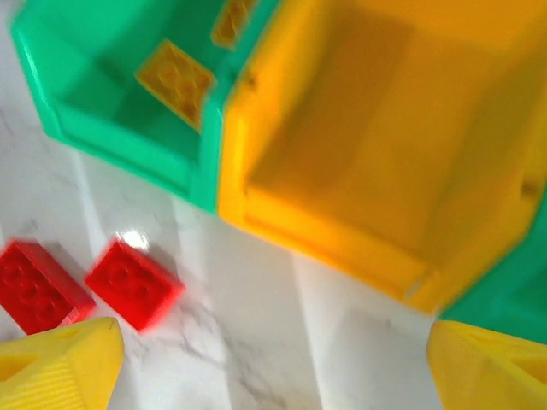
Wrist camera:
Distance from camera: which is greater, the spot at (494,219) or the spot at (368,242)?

spot at (368,242)

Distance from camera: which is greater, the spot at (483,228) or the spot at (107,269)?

spot at (107,269)

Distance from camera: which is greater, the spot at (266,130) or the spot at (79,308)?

spot at (79,308)

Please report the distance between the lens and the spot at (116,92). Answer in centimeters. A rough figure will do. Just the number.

23

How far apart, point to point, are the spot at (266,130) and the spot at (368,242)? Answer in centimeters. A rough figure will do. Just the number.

7

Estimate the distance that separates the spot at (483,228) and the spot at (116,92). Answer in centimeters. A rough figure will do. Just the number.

23

